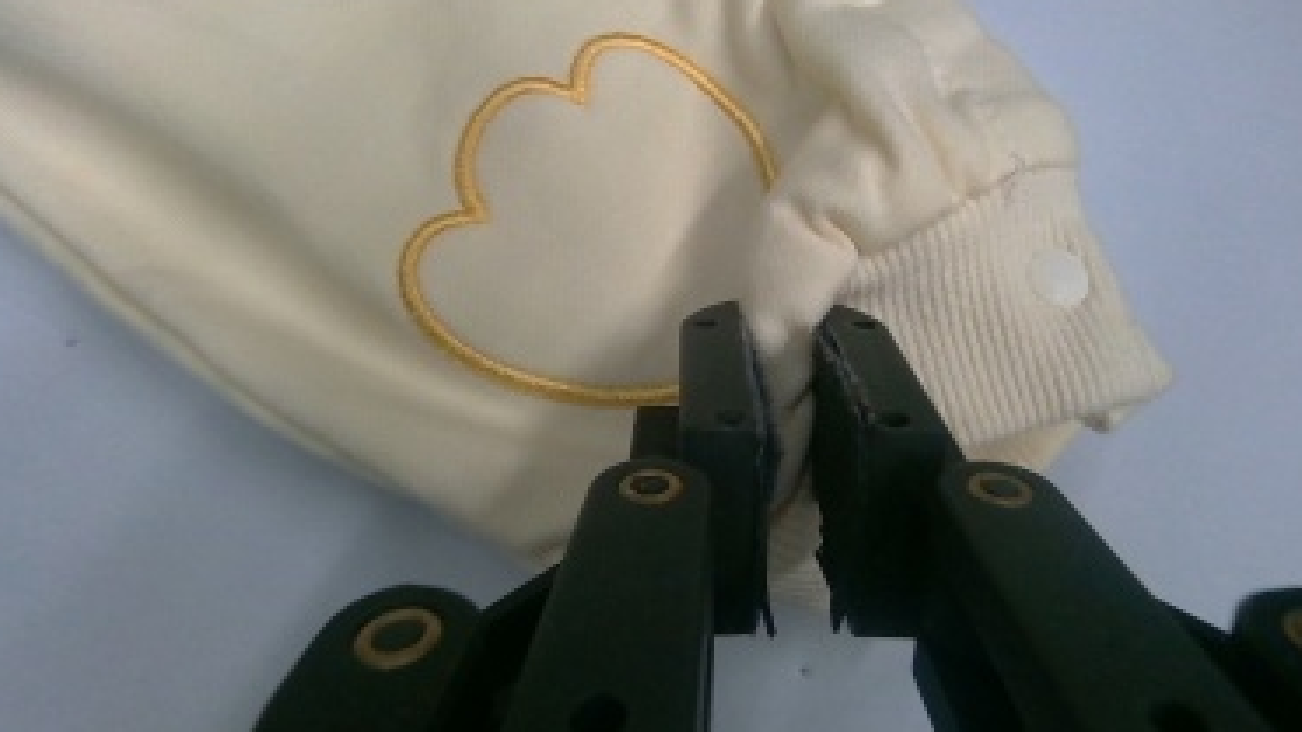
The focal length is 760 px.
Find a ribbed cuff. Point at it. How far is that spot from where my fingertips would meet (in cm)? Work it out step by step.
Where the fingertips would meet: pixel (775, 369), depth: about 11.4 cm
Ribbed cuff: pixel (985, 320), depth: about 9.3 cm
Ahead = object depth - fingertip depth = 9.3 - 11.4 = -2.1 cm
Right of the fingertips: about 2.4 cm
Down from the fingertips: about -0.7 cm
Distance = sqrt(ahead^2 + right^2 + down^2) = sqrt((-2.1)^2 + 2.4^2 + (-0.7)^2) = 3.3 cm
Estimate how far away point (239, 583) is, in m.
0.115
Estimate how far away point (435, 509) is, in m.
0.100
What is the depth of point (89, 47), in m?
0.100
